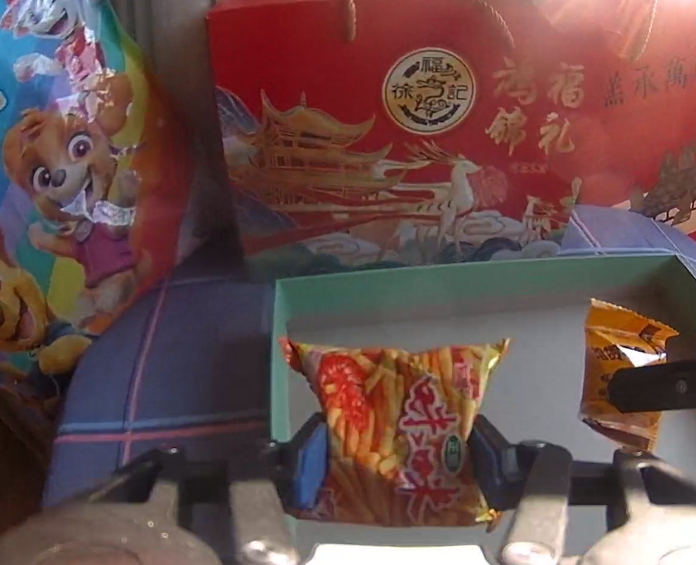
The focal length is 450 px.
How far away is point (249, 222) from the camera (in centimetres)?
38.4

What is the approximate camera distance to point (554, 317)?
373 mm

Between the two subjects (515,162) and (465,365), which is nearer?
(465,365)

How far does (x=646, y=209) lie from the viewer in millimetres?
548

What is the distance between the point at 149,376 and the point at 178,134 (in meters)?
0.220

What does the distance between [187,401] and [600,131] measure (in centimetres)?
52.8

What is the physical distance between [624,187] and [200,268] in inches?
21.55

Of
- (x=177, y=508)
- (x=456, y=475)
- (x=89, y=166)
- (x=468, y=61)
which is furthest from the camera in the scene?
(x=89, y=166)

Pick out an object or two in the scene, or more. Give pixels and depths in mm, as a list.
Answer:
- orange packet [599, 359]: 161 mm
- open mint-green box [452, 285]: 356 mm
- red gift bag [392, 128]: 334 mm
- blue plaid cloth [170, 374]: 347 mm

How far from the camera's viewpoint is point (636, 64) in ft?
1.296

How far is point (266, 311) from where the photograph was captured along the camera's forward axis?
39.9 cm

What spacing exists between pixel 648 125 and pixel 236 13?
1.630 feet

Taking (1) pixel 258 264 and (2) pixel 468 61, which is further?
(1) pixel 258 264

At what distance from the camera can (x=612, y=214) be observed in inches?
20.47

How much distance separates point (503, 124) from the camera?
0.336 metres

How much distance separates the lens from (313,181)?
36.2 centimetres

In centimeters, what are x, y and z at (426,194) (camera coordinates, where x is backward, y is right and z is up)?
(-37.8, 6.6, 7.7)

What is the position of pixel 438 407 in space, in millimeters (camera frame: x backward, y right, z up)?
(-132, 28, -38)
